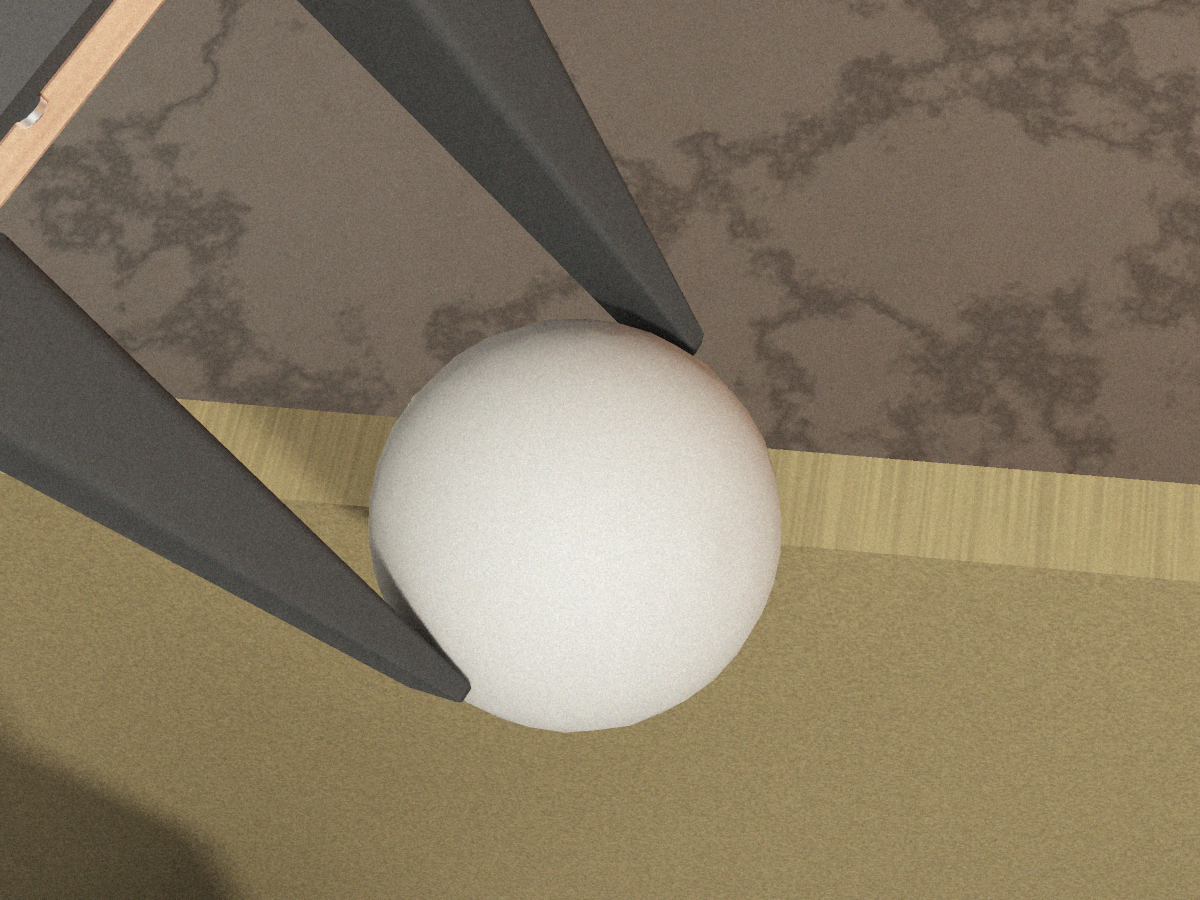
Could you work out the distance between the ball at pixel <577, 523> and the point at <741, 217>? Roughly 136.9cm.
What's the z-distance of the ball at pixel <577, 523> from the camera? Roughly 38.8cm.
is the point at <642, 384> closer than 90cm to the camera Yep.
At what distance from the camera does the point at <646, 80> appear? Roughly 181.9cm.
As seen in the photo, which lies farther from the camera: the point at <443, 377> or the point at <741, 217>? The point at <741, 217>.
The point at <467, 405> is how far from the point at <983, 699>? Roughly 14.7cm.
